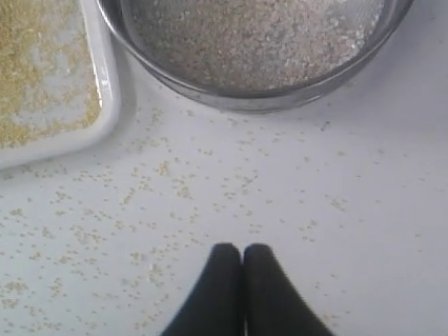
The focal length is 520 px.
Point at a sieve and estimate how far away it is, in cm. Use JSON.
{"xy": [246, 24], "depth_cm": 34.9}
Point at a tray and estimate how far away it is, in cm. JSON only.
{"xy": [70, 121], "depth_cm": 34.7}
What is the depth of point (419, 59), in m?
0.338
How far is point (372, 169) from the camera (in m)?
0.326
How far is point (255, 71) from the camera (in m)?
0.339
